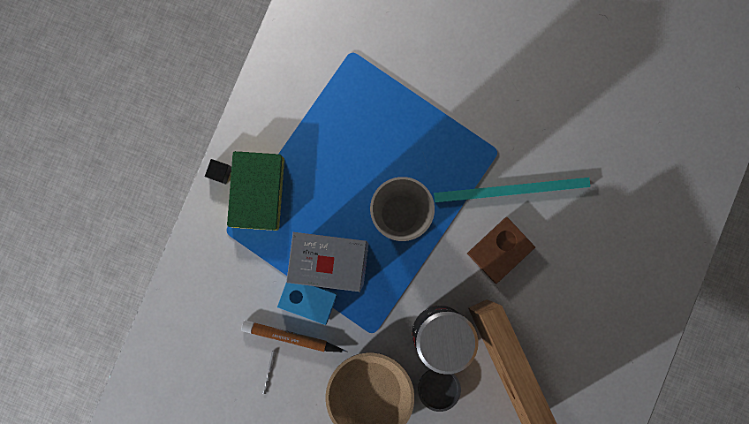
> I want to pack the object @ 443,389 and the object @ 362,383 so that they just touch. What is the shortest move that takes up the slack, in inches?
0.4
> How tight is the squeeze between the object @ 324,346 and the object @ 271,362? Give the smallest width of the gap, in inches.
0.6
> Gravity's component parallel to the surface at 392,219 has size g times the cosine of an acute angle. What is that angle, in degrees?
90
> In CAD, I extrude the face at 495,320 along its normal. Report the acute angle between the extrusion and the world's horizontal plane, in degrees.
90
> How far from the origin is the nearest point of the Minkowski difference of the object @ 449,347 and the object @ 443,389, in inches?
0.3
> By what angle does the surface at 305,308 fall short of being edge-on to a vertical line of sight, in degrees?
90
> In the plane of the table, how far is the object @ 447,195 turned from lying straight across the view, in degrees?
6
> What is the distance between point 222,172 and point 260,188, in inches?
2.2
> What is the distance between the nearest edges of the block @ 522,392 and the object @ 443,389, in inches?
2.0
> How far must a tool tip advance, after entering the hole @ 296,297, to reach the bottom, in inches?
0.4
